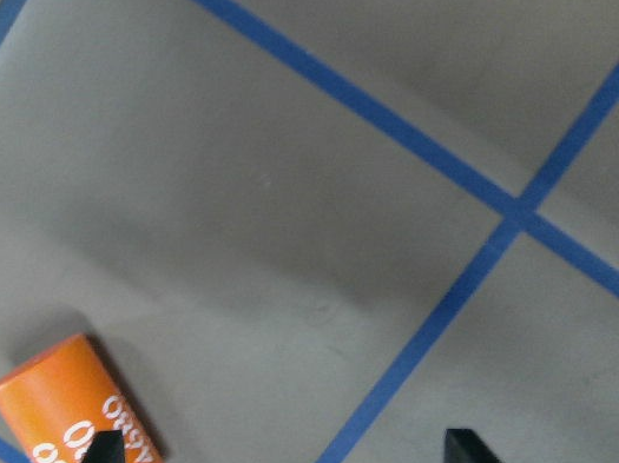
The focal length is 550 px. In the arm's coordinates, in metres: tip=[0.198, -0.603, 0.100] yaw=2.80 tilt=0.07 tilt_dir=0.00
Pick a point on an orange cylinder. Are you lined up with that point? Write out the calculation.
Orange cylinder: at (61, 398)
Spot straight below the gripper: (285, 339)
Error right in the picture ~ -0.092 m
Error up in the picture ~ -0.015 m
Picture right, in the arm's axes = (cos(yaw), sin(yaw)) = (cos(2.80), sin(2.80)) = (-0.942, 0.335)
Picture up, in the arm's axes = (-sin(yaw), cos(yaw)) = (-0.335, -0.942)
Move = error right * picture right + error up * picture up = -0.092 * (-0.942, 0.335) + (-0.015) * (-0.335, -0.942) = (0.092, -0.017) m
Target = tip + move = (0.198, -0.603) + (0.092, -0.017) = (0.290, -0.620) m
Distance to move = sqrt(0.092**2 + (-0.017)**2) = 0.094 m
Lined up (within 0.02 m)? 0.094 >= 0.02, so no
